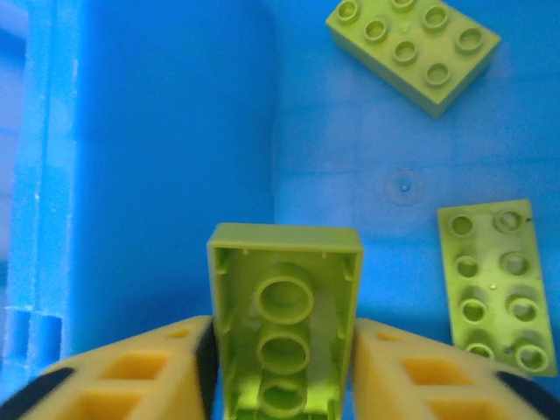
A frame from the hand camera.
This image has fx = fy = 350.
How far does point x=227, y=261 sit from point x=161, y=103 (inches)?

~2.2 inches.

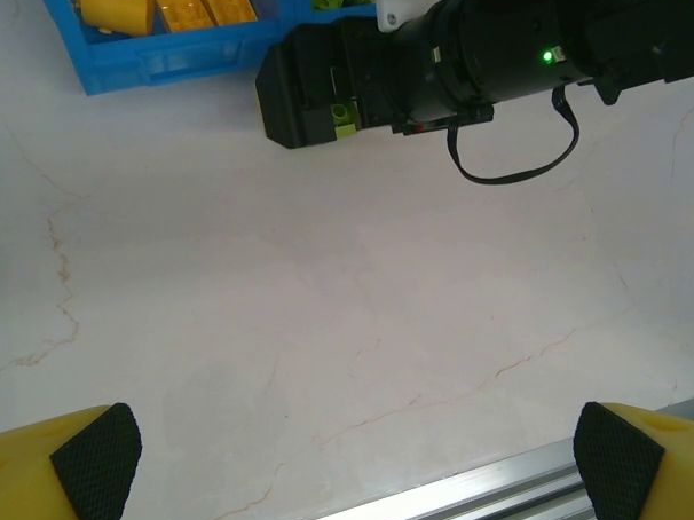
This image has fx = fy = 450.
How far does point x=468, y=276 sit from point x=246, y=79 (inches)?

~9.8 inches.

